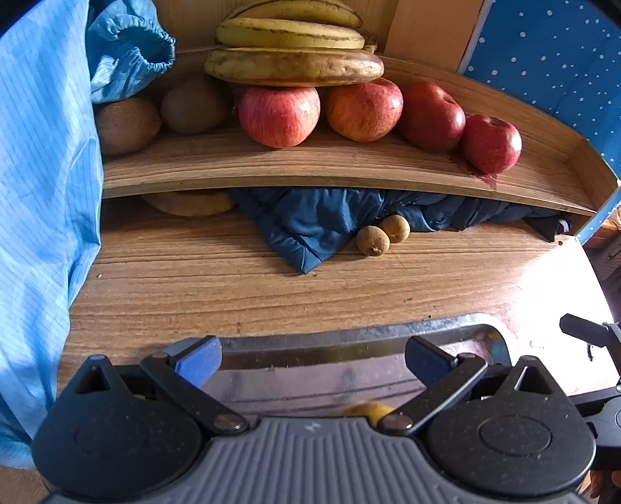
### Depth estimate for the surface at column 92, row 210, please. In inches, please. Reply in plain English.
The surface at column 92, row 210 appears at a camera distance of 7 in.

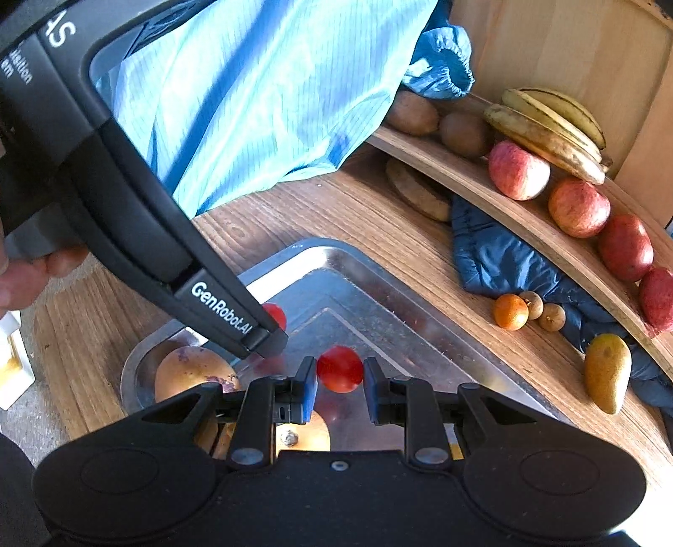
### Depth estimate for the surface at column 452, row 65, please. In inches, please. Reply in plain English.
The surface at column 452, row 65 appears at a camera distance of 10 in.

